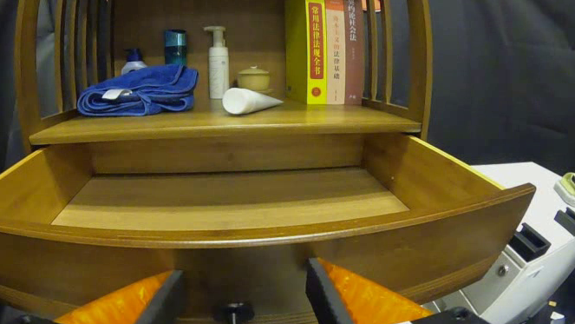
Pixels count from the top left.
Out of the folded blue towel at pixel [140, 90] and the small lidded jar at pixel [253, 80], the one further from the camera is the small lidded jar.
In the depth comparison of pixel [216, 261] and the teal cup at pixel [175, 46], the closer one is pixel [216, 261].
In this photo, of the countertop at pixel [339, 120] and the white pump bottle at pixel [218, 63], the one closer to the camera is the countertop.
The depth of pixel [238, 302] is 14.9 centimeters.
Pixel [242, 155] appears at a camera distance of 47.1 centimeters.
